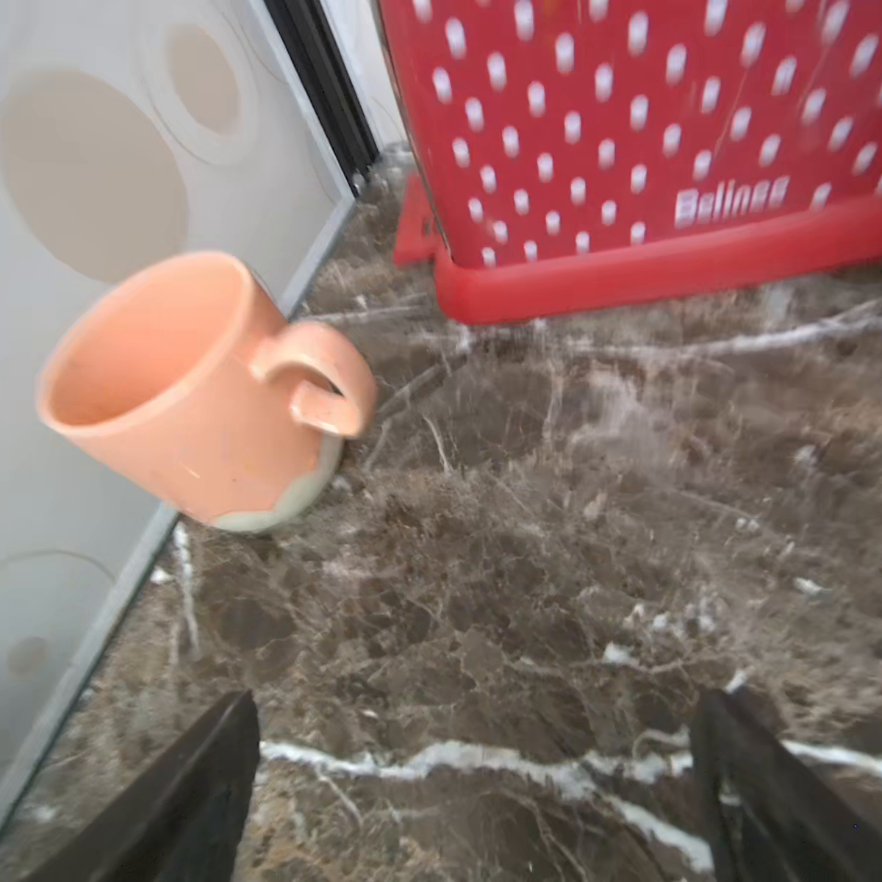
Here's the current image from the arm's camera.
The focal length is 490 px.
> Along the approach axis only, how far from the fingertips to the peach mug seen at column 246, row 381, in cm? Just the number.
11.1
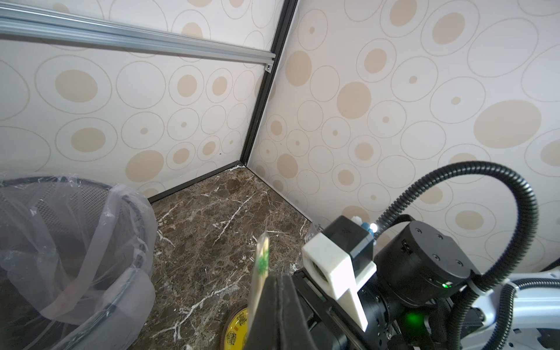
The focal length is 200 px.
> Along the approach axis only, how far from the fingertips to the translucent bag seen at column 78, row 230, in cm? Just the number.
18.2
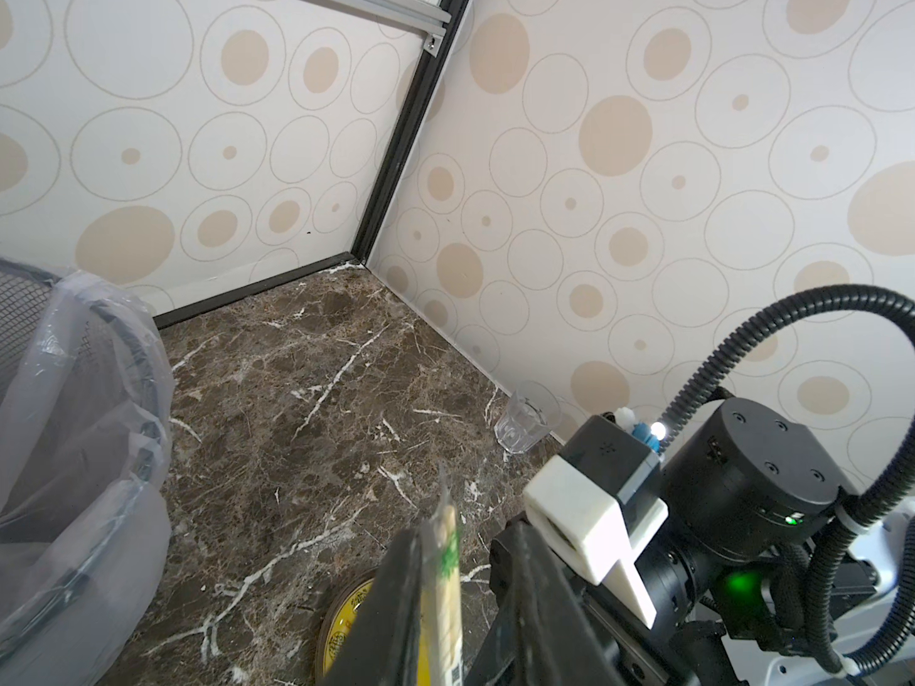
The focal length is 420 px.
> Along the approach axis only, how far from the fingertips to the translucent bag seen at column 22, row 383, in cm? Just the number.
13.9
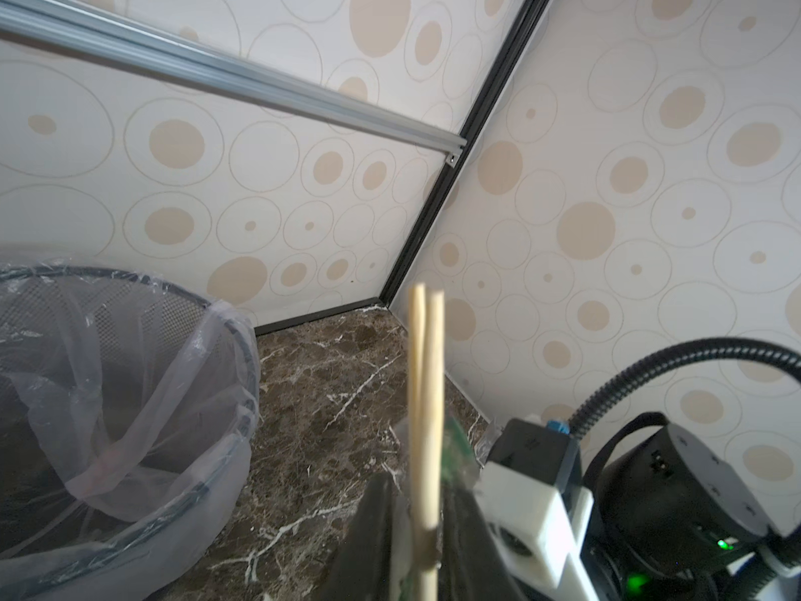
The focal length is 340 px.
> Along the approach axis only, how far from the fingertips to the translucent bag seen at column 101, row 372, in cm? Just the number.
20.3
